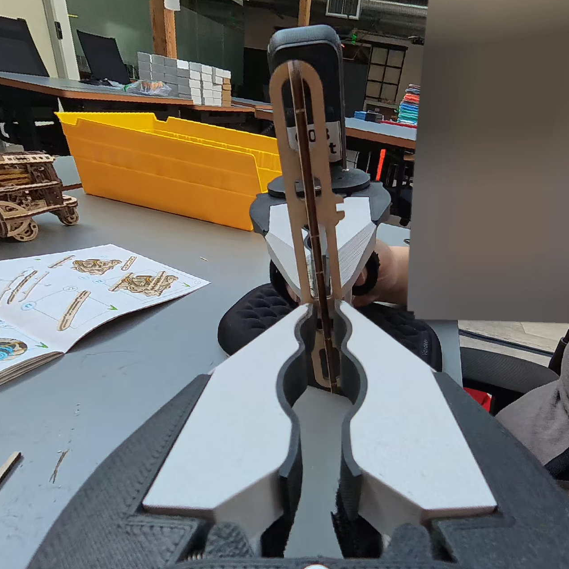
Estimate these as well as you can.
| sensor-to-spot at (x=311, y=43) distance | 0.232 m |
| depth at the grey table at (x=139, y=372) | 0.254 m |
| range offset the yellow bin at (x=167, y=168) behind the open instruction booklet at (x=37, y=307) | 0.230 m |
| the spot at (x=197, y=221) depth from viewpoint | 0.554 m |
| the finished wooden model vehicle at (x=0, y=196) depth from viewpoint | 0.402 m |
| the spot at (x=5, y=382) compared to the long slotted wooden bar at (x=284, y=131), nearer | the long slotted wooden bar at (x=284, y=131) |
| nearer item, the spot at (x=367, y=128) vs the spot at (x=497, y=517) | the spot at (x=497, y=517) |
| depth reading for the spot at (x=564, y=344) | 0.658 m |
